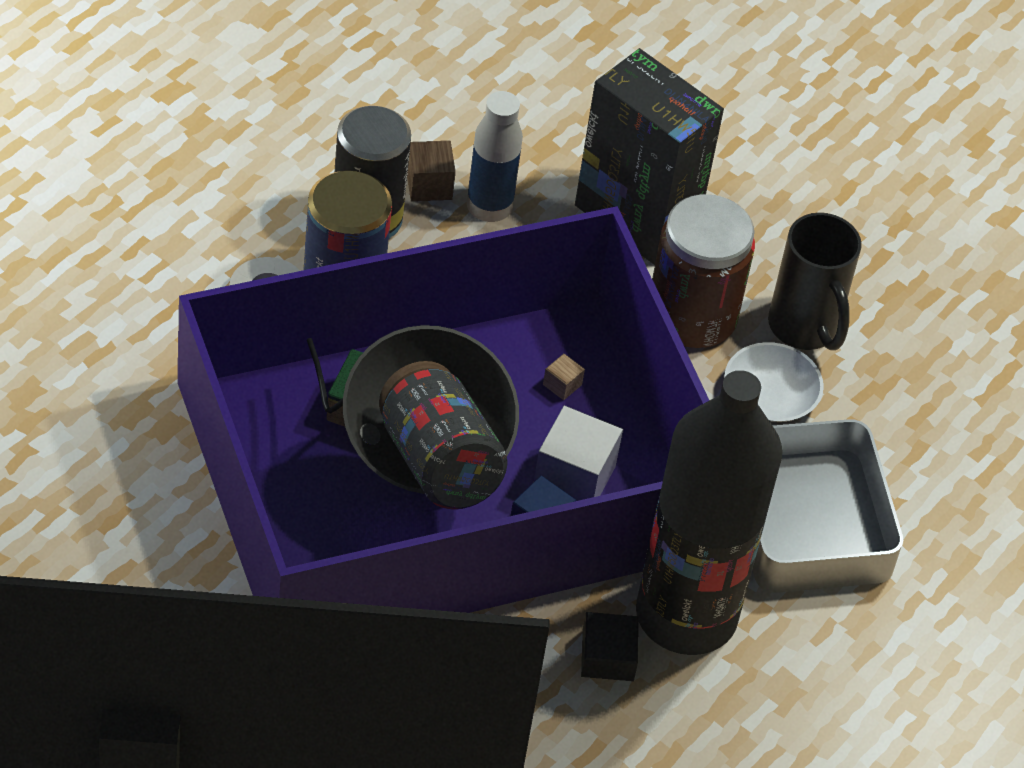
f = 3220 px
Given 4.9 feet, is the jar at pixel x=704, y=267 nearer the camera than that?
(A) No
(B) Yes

A

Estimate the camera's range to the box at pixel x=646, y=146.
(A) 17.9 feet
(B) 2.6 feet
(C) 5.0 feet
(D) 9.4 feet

D

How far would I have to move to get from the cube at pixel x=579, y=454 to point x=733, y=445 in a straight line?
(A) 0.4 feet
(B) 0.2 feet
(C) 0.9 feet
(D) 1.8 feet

C

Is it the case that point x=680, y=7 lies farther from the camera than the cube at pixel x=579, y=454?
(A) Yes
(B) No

A

